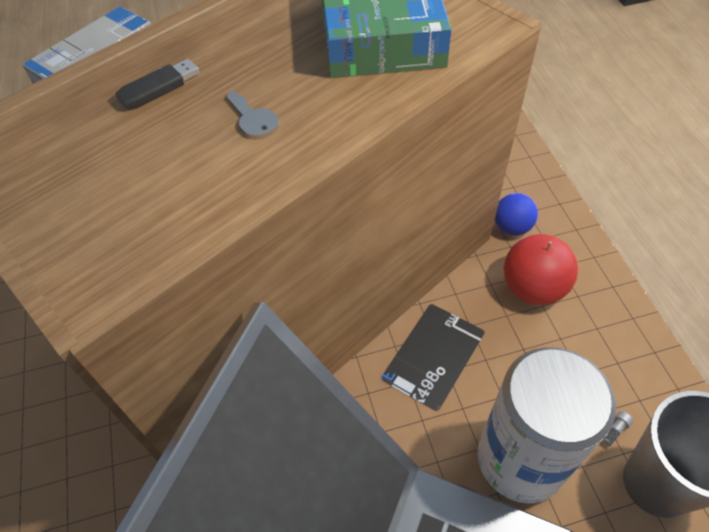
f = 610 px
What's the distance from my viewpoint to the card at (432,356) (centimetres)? 51.4 cm
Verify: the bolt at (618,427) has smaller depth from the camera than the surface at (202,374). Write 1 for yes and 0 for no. 0
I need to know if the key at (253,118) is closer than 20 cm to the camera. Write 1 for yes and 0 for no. 0
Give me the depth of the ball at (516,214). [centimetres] 55.6 cm
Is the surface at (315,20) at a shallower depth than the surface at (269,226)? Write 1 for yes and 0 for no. 0
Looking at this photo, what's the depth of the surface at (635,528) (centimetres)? 43.4 cm
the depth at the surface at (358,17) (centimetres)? 36.6 cm
